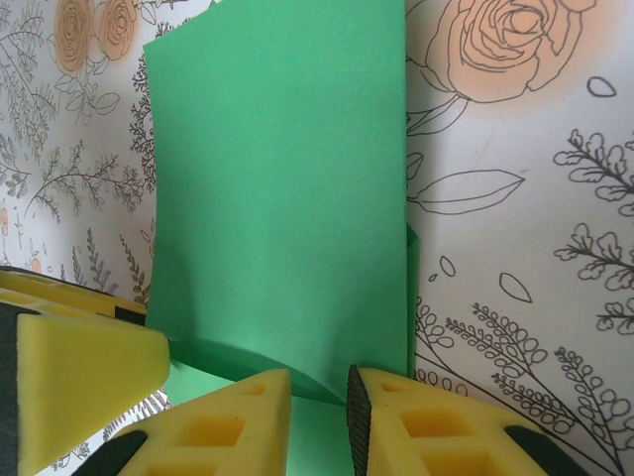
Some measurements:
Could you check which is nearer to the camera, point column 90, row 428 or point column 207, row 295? point column 90, row 428
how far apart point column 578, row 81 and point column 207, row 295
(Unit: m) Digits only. 0.106
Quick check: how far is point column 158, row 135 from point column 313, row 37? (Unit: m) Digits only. 0.067
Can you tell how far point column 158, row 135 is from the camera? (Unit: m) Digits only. 0.129
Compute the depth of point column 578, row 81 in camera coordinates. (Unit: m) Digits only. 0.065
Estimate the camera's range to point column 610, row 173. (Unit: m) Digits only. 0.063
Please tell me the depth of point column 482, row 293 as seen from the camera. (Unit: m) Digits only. 0.076
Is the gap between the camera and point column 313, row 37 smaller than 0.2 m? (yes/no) Yes.
